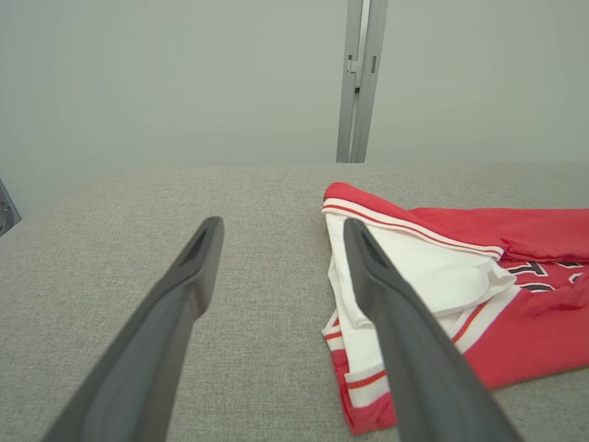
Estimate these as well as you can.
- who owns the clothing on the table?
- Can't tell from the photo.
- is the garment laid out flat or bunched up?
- It's partly folded over and rumpled, not laid out flat.
- Which of these two is further from the camera: the spot at pixel <346, 199>, the point at pixel <127, 79>?
- the point at pixel <127, 79>
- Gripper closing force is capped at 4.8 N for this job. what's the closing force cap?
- The cap is 4.8 N.
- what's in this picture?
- A red and white garment with striped trim lies on a grey textured surface, with two dark gripper fingers in front and a pale backdrop with a metal post behind.
